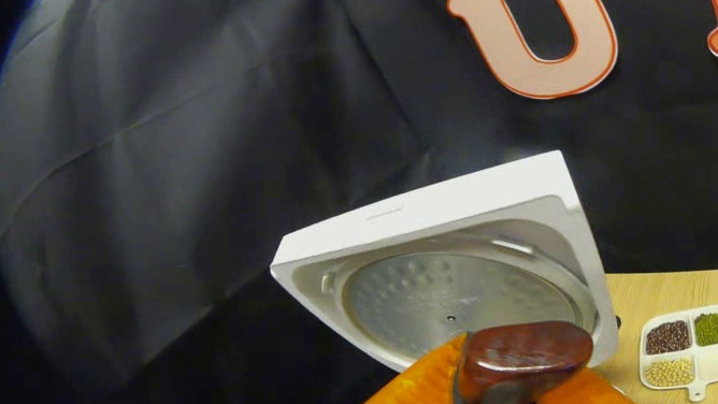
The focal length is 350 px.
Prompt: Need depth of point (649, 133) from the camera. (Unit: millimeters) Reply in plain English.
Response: 413mm from the camera.

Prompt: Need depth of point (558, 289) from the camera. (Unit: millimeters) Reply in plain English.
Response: 181mm from the camera.

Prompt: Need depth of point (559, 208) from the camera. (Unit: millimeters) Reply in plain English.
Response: 138mm from the camera.

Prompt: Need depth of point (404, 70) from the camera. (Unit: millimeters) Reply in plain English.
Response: 822mm from the camera.

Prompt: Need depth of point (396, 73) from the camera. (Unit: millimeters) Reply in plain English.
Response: 857mm from the camera.

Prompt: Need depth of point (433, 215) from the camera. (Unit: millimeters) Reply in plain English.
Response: 179mm from the camera.

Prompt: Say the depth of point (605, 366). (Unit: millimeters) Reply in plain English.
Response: It's roughly 363mm from the lens.

